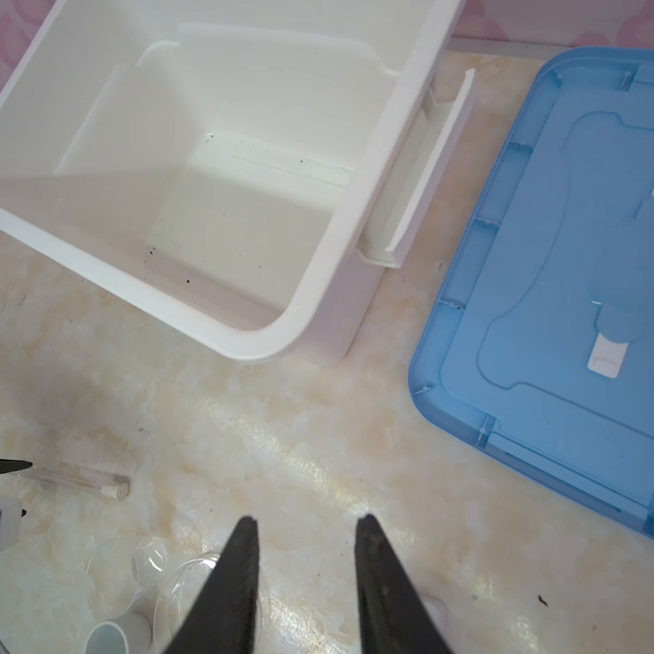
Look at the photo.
**Question:** During a right-to-left gripper sweep in the camera's view, is the blue lid reached after or before the gripper's present spot? Format: JSON
**Answer:** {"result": "before"}

**Question:** Before grasping, the arm should get the blue lid into the image centre. Should the camera yaw left or right? Format: JSON
**Answer:** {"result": "right"}

